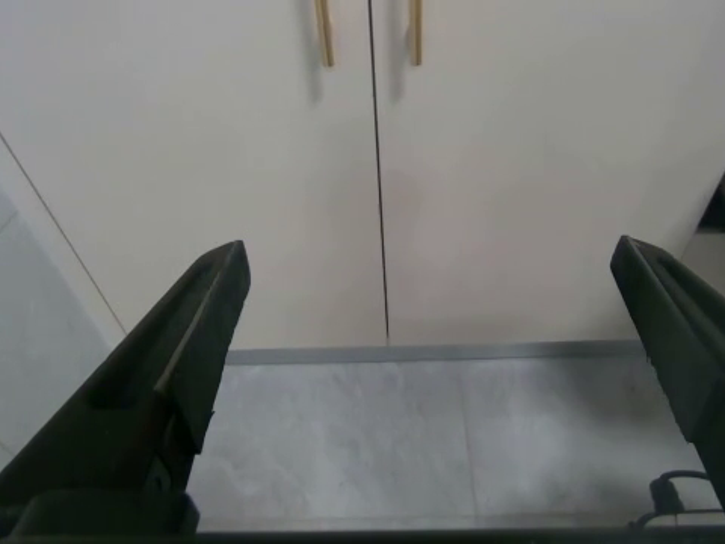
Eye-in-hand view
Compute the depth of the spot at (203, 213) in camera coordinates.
about 581 millimeters
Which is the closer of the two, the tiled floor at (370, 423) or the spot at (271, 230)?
the spot at (271, 230)
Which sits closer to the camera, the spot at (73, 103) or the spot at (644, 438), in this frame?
the spot at (73, 103)
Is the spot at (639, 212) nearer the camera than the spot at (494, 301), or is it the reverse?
the spot at (639, 212)
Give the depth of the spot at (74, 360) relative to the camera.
about 672 millimeters
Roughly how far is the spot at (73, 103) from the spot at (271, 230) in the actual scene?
about 229 millimeters
